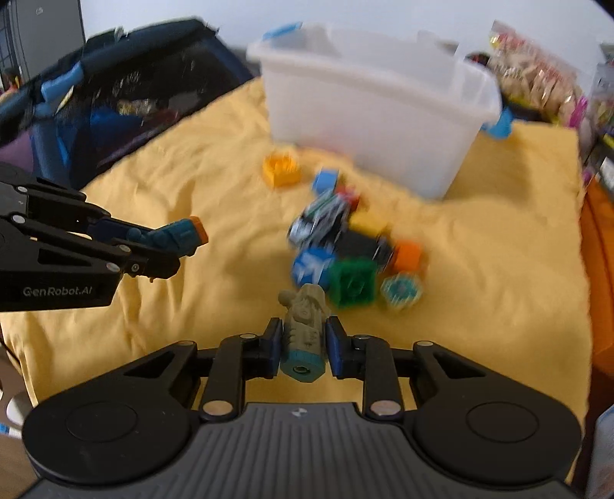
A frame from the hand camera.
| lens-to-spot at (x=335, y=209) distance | 242 mm |
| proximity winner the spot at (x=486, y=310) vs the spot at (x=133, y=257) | the spot at (x=133, y=257) |
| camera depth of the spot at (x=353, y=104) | 253 mm |
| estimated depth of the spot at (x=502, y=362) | 182 mm |
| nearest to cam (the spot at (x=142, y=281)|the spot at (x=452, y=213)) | the spot at (x=142, y=281) |
